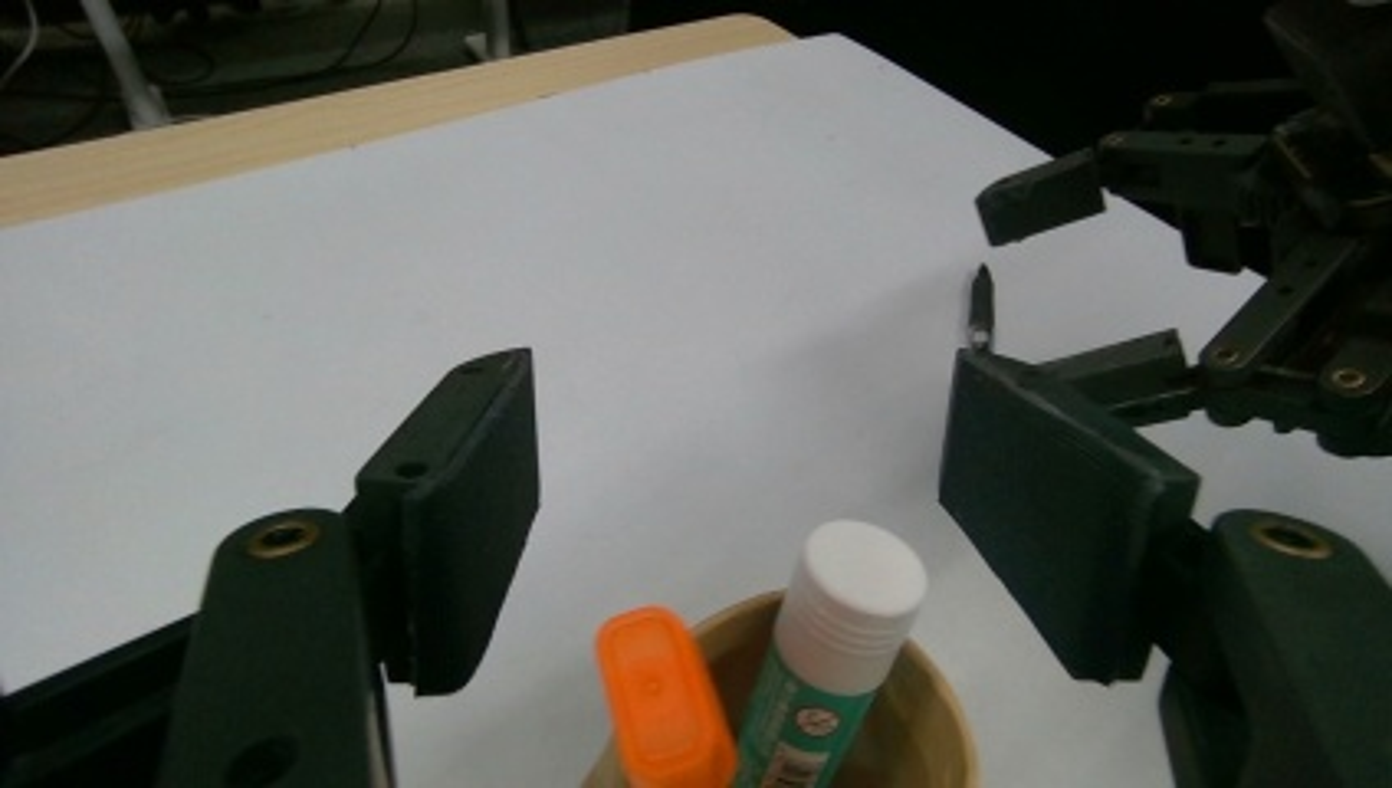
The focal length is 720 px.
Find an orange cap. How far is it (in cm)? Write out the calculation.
Location: (674, 740)
Opposite edges: (614, 719), (714, 686)
Apparent size = sqrt((714 - 614)^2 + (719 - 686)^2) = 105 px
True size ≈ 1.4 cm
Depth = focal length * true size / apparent size = 720 * 1.4 / 105 = 9.6 cm
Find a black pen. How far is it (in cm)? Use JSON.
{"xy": [983, 287], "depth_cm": 37.0}
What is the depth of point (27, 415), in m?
0.259
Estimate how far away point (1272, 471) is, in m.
0.323
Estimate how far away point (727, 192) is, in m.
0.410
